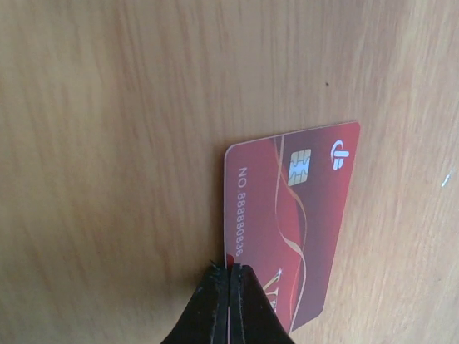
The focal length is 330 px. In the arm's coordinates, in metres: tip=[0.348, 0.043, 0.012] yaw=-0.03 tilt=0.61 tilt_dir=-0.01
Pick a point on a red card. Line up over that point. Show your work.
Red card: pixel (288, 180)
Spot straight below the gripper: (223, 278)
Offset right in the picture ≈ 0.022 m
Offset up in the picture ≈ 0.027 m
Picture right, in the arm's axes = (cos(yaw), sin(yaw)) = (cos(-0.03), sin(-0.03)) = (1.000, -0.030)
Picture up, in the arm's axes = (-sin(yaw), cos(yaw)) = (0.030, 1.000)
Move = offset right · picture right + offset up · picture up = 0.022 · (1.000, -0.030) + 0.027 · (0.030, 1.000) = (0.023, 0.026) m
Target = tip + move = (0.348, 0.043) + (0.023, 0.026) = (0.371, 0.069) m
Distance to move = √(0.023² + 0.026²) = 0.035 m
Lined up already (within 0.02 m)? 0.035 ≥ 0.02, so no
